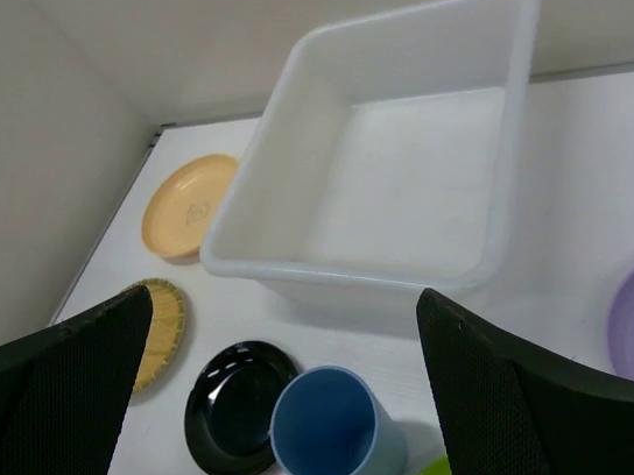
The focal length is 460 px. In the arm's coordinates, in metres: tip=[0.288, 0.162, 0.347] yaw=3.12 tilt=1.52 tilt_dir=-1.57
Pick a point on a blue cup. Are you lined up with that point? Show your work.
Blue cup: at (335, 438)
Where the gripper would land if lowered vertically: (475, 473)
Offset right in the image ≈ -0.108 m
Offset up in the image ≈ 0.031 m
Image right, in the arm's axes = (cos(yaw), sin(yaw)) = (cos(3.12), sin(3.12)) = (-1.000, 0.022)
Image up, in the arm's axes = (-sin(yaw), cos(yaw)) = (-0.022, -1.000)
Move = offset right × image right + offset up × image up = -0.108 × (-1.000, 0.022) + 0.031 × (-0.022, -1.000) = (0.107, -0.033) m
Target = tip + move = (0.288, 0.162) + (0.107, -0.033) = (0.395, 0.129) m
Length of the move = √(0.107² + (-0.033)²) = 0.112 m
Lined up (within 0.02 m)? 0.112 ≥ 0.02, so no
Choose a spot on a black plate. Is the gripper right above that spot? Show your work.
Black plate: at (234, 395)
Where the gripper would land if lowered vertically: (475, 473)
Offset right in the image ≈ -0.242 m
Offset up in the image ≈ 0.099 m
Image right, in the arm's axes = (cos(yaw), sin(yaw)) = (cos(3.12), sin(3.12)) = (-1.000, 0.022)
Image up, in the arm's axes = (-sin(yaw), cos(yaw)) = (-0.022, -1.000)
Move = offset right × image right + offset up × image up = -0.242 × (-1.000, 0.022) + 0.099 × (-0.022, -1.000) = (0.240, -0.104) m
Target = tip + move = (0.288, 0.162) + (0.240, -0.104) = (0.528, 0.058) m
Length of the move = √(0.240² + (-0.104)²) = 0.262 m
Lined up (within 0.02 m)? 0.262 ≥ 0.02, so no
